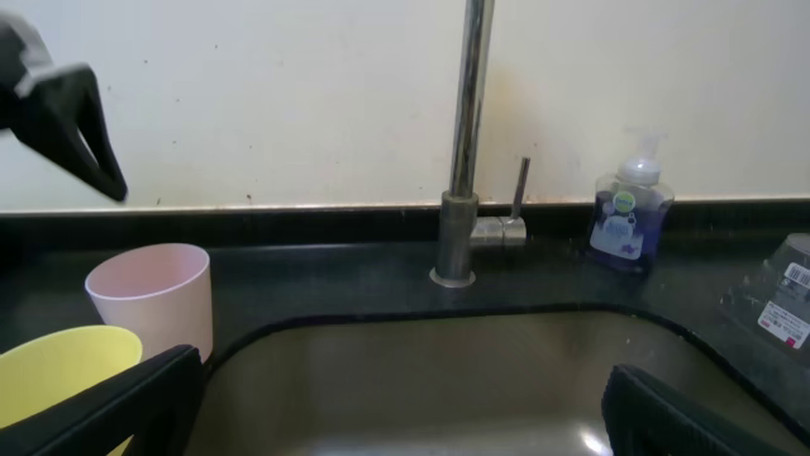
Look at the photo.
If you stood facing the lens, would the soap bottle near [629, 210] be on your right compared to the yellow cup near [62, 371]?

no

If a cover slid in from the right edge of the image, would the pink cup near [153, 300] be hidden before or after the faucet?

after

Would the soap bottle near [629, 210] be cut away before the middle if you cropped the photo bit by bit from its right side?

yes

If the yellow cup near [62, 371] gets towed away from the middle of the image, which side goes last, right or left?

right

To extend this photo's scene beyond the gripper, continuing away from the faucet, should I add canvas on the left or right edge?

left

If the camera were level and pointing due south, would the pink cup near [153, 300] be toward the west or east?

east

